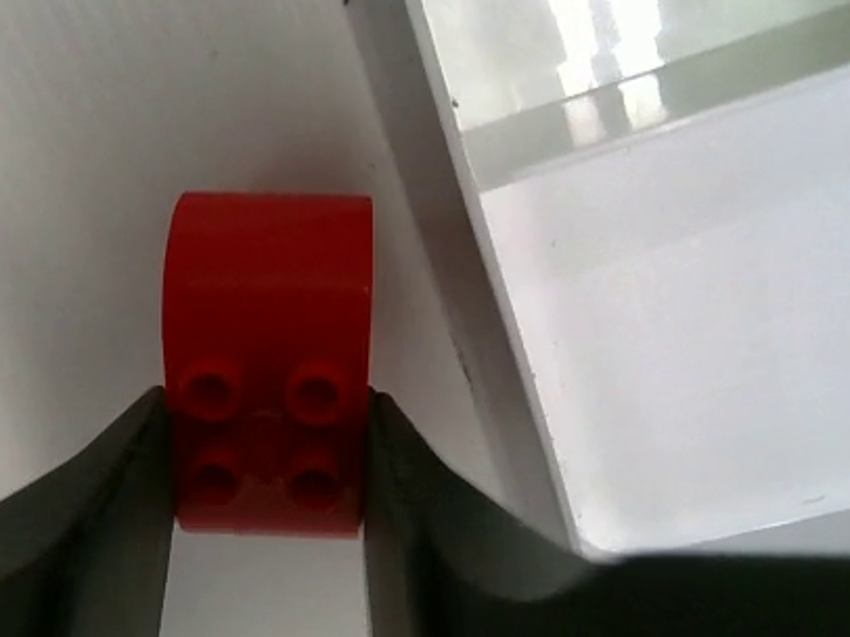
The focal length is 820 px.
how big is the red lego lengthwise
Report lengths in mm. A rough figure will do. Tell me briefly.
Approximately 55 mm.

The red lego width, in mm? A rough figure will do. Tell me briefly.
Best guess: 31 mm.

